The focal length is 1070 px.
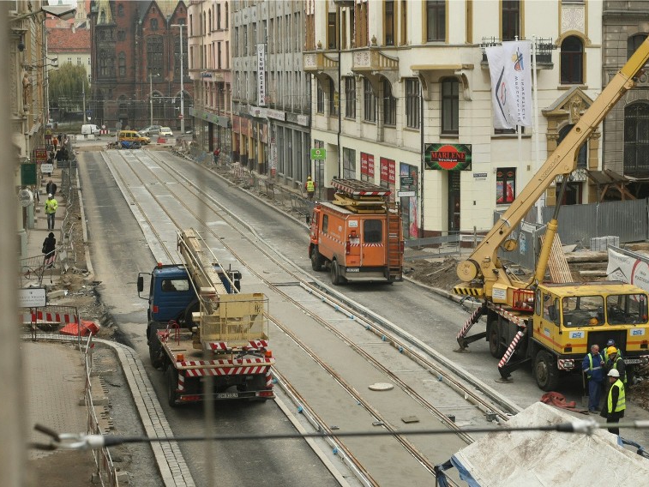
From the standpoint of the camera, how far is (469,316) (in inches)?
1181

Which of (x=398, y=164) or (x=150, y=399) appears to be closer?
(x=150, y=399)

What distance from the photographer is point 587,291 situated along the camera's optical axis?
70.0 ft

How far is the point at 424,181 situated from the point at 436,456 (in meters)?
27.3

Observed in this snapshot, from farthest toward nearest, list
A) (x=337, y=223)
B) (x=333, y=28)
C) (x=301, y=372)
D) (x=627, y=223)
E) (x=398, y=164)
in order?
1. (x=333, y=28)
2. (x=398, y=164)
3. (x=627, y=223)
4. (x=337, y=223)
5. (x=301, y=372)

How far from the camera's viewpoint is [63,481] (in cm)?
1592

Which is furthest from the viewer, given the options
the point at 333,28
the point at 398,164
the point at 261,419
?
the point at 333,28

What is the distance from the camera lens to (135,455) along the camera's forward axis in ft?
59.4

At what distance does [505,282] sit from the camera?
84.2ft

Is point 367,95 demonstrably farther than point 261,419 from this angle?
Yes

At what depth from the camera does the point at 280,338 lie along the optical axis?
90.0 feet

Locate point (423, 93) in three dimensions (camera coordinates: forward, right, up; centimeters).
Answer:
(4405, 408, 614)

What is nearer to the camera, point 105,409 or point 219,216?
point 105,409

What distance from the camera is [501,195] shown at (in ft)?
144

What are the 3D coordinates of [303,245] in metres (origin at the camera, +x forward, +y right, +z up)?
(44.07, -0.84, -0.09)

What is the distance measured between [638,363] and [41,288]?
41.1ft

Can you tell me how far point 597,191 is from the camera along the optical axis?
4534cm

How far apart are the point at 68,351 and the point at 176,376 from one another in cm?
637

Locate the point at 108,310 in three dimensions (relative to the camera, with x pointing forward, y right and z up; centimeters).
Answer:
(3110, -626, -195)

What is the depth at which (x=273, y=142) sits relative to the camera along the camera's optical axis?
74448mm

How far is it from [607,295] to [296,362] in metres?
7.49

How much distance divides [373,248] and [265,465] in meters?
16.5

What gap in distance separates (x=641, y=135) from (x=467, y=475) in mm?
35882
